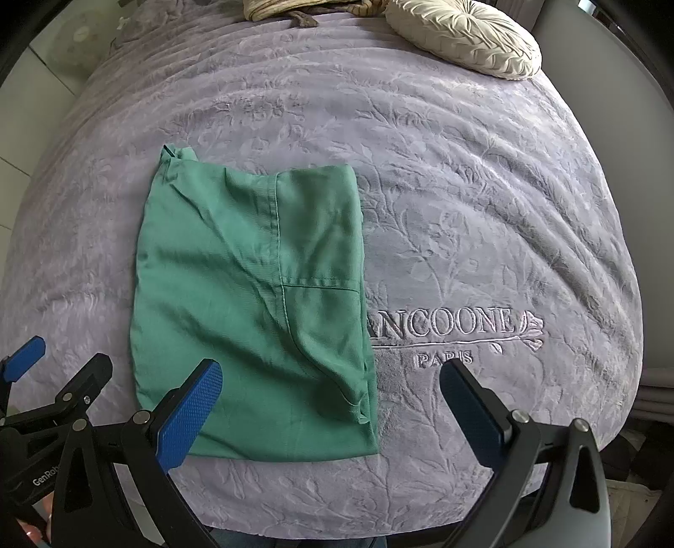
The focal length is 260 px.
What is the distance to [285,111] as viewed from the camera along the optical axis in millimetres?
304

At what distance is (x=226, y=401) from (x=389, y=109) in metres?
0.397

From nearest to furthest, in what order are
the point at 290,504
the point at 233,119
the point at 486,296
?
the point at 290,504
the point at 486,296
the point at 233,119

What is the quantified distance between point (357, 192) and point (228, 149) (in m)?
0.208

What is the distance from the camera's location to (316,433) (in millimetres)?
190

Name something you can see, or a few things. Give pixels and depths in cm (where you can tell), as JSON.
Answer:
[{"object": "cushion", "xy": [463, 38]}, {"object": "bedspread", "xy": [463, 189], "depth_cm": 26.7}, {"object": "embroidered lettering", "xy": [448, 326], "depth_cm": 23.7}, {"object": "green garment", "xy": [252, 304], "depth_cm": 22.1}]

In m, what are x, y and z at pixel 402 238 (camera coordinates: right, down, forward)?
(0.077, -0.048, 0.260)

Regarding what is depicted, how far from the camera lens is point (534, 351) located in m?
0.219

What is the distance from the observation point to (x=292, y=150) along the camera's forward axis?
290 millimetres

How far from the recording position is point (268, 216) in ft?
0.793

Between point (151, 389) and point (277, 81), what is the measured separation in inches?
18.18

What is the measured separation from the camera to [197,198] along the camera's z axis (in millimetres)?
240

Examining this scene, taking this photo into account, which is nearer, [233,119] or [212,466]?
[212,466]

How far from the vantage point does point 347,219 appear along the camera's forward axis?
21.9cm

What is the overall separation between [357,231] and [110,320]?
348 millimetres

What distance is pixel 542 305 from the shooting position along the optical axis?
234 millimetres

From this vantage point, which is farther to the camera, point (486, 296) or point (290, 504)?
point (486, 296)

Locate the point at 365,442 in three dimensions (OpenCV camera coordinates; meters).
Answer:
(0.030, 0.129, 0.182)
